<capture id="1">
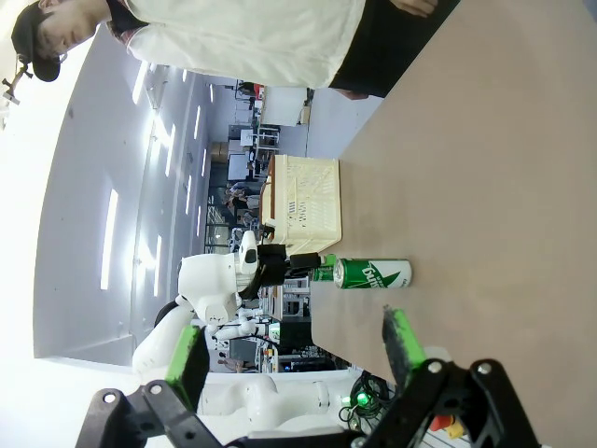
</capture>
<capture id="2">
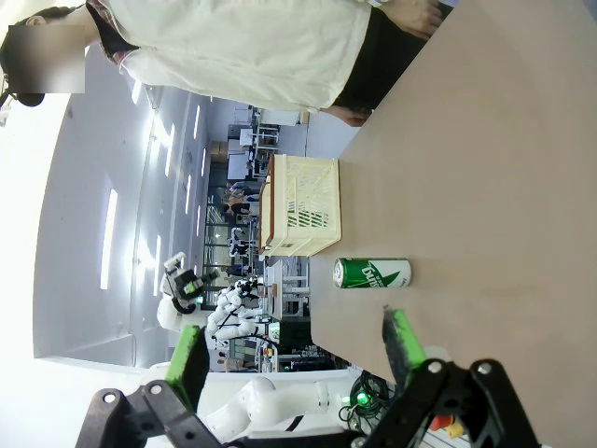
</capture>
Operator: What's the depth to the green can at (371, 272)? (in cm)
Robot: 55.6 cm
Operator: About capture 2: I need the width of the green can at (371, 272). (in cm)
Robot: 5.0 cm
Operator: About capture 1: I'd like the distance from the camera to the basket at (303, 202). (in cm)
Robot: 95.2 cm
